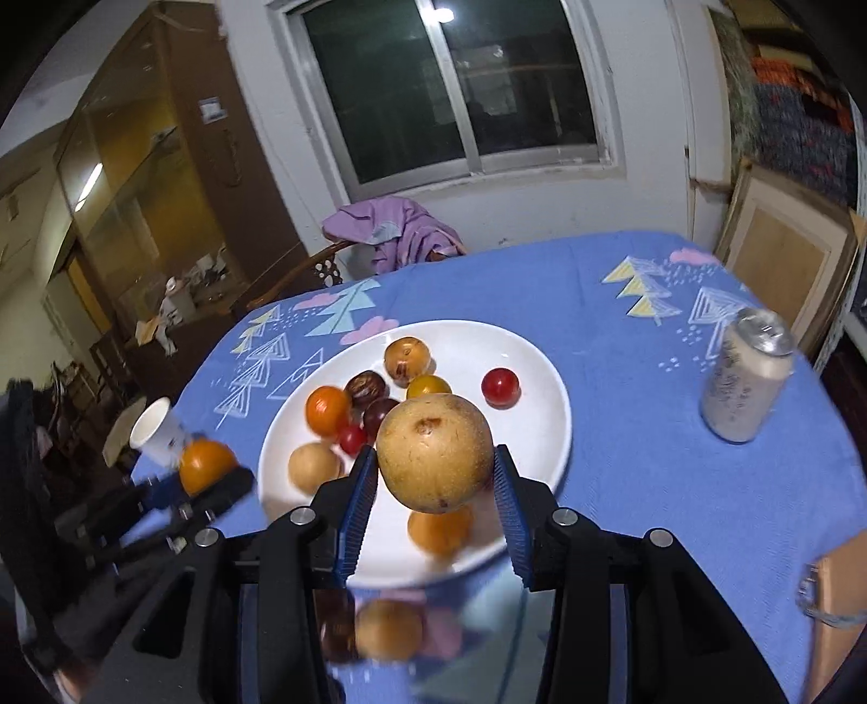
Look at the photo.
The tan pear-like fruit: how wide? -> Roughly 40 mm.
